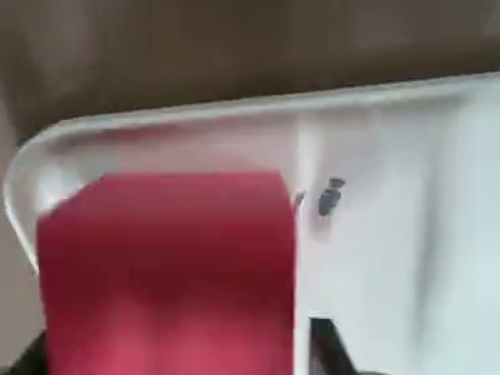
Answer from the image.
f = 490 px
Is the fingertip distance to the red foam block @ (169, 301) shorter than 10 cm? Yep
